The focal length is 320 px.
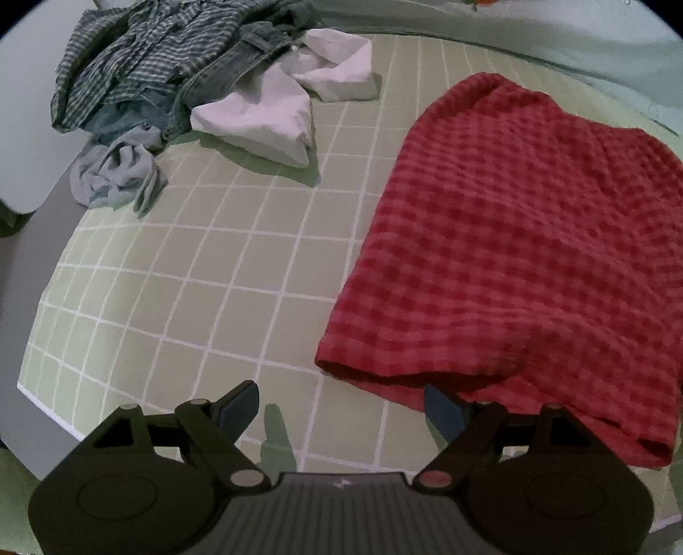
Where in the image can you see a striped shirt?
[144, 56]

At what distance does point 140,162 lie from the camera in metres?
0.242

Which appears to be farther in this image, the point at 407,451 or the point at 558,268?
the point at 558,268

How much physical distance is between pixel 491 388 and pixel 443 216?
117mm

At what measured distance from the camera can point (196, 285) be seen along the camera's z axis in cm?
20.7

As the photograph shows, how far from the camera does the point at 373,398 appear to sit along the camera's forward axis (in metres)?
0.169

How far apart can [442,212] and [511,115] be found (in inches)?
7.16

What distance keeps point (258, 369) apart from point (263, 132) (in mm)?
175

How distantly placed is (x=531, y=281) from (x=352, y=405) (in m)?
0.141

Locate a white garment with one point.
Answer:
(278, 106)

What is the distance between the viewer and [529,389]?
160mm

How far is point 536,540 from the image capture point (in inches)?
1.38

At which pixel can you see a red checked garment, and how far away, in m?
(525, 238), 0.195 m

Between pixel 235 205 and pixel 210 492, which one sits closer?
pixel 210 492

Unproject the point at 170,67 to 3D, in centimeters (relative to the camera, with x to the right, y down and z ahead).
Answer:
(-19.9, -27.2, 24.4)

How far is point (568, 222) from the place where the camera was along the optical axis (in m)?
0.203

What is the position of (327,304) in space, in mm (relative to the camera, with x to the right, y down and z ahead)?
(-10, -1, 195)

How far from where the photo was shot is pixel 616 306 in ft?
0.564

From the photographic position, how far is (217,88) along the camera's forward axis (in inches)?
9.63

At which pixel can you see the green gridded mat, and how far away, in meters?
(205, 273), 0.211 meters

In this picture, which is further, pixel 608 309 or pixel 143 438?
pixel 608 309
